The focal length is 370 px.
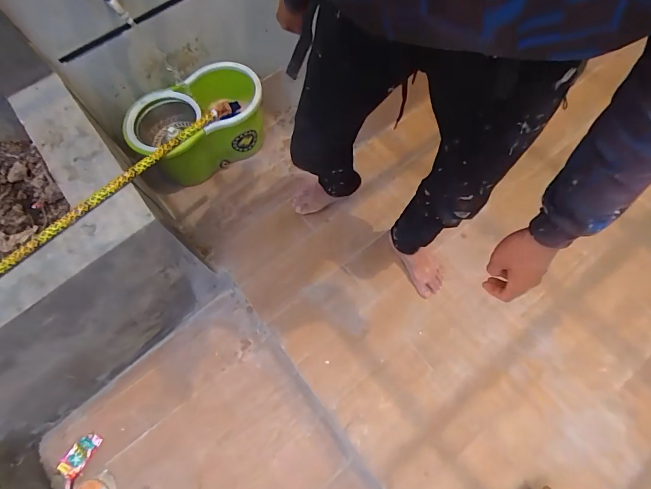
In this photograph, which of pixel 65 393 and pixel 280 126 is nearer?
pixel 65 393

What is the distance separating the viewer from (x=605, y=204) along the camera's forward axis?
405 mm

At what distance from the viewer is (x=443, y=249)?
1208 millimetres

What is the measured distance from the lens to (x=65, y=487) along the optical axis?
108.9cm

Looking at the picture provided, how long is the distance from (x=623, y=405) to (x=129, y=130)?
1636 millimetres

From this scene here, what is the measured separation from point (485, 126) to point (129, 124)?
3.482ft

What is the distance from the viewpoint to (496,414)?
1.020 metres

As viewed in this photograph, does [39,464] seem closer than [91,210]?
No

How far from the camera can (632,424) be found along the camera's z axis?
991 millimetres

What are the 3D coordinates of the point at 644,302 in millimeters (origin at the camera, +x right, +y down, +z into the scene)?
(943, 172, 1101)

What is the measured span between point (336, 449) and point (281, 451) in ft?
0.538

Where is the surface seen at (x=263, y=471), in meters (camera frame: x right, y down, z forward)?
(-0.183, 0.666, 1.093)

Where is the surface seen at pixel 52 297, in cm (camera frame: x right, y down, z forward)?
(-56.4, 11.0, 77.0)

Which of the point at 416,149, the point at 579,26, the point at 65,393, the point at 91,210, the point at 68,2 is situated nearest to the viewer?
the point at 579,26

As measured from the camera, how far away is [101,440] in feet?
3.795

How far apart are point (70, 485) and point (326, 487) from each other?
757 millimetres

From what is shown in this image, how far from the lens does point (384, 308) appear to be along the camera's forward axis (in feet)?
3.742

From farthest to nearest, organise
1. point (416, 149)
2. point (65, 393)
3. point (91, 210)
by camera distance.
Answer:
point (416, 149)
point (65, 393)
point (91, 210)

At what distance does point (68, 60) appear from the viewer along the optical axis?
1.034 m

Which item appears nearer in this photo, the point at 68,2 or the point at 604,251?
the point at 68,2

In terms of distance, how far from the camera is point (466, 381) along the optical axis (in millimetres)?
1057

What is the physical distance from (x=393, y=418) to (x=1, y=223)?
3.845 feet

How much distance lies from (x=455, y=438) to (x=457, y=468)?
68 millimetres
